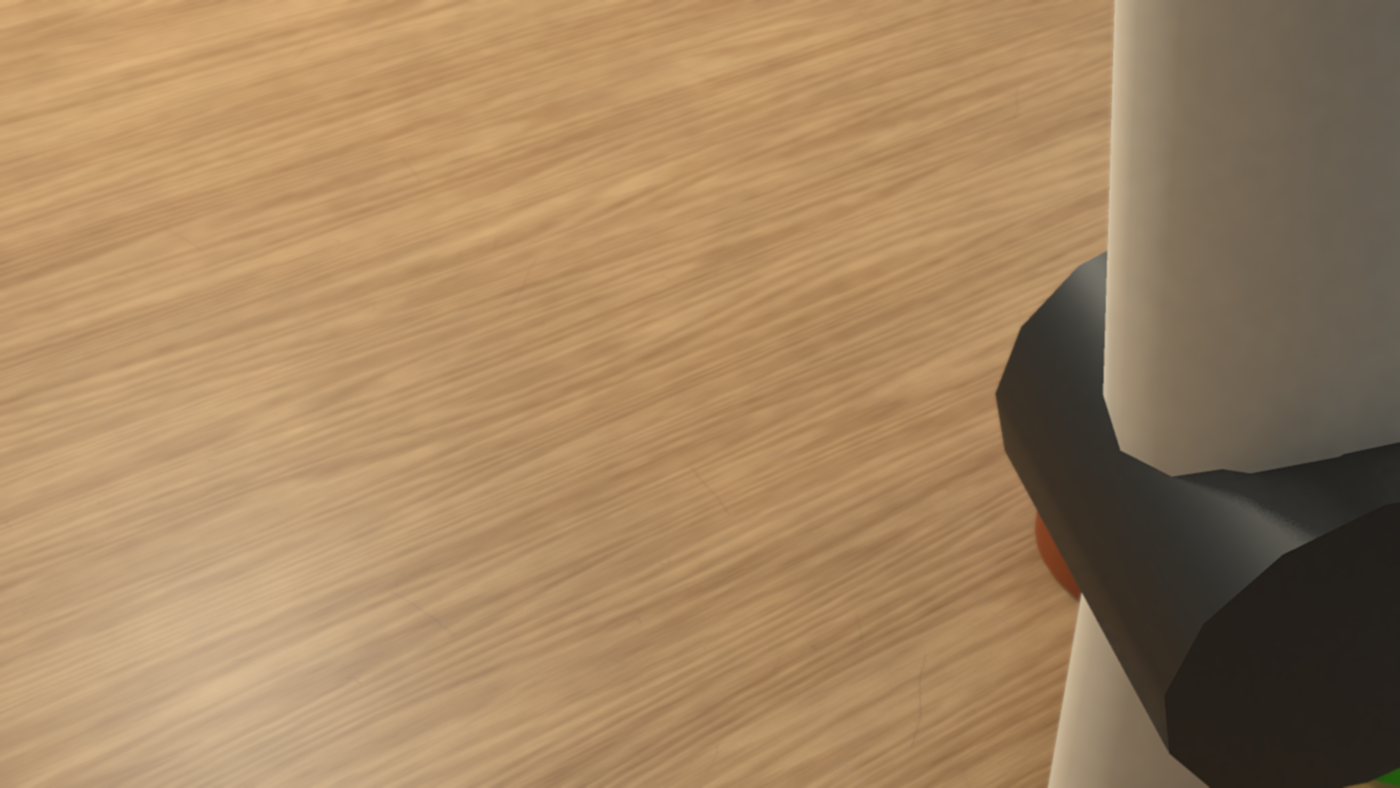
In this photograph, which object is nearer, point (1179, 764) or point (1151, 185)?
point (1151, 185)

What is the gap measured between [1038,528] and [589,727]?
0.164 meters

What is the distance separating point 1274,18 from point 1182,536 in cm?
8.5

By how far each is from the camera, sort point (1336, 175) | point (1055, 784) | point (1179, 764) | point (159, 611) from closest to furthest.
1. point (1336, 175)
2. point (1179, 764)
3. point (1055, 784)
4. point (159, 611)

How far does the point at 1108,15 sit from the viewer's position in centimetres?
82.3

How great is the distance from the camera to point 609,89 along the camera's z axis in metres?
0.779

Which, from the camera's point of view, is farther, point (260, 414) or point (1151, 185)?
point (260, 414)

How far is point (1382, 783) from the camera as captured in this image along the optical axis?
0.431 metres

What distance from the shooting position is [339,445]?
56.7cm

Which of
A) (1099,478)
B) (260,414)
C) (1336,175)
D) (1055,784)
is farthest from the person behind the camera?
(260,414)

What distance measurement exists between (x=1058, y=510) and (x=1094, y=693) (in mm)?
44

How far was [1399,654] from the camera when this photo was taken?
0.242m

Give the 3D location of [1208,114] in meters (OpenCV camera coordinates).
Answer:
(0.067, -0.037, 0.199)

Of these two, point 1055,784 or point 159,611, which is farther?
point 159,611

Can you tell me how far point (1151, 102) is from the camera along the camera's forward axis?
20.8 centimetres

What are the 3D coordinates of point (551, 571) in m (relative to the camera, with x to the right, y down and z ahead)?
(-0.050, 0.060, 0.512)

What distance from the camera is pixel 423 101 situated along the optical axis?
0.776 meters

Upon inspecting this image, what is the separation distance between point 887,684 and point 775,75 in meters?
0.406

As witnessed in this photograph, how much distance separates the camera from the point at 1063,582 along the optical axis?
1.621ft

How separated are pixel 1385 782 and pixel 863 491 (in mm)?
189

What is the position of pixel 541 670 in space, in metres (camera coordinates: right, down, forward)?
(-0.050, 0.087, 0.478)

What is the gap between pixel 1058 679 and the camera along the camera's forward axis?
0.467m
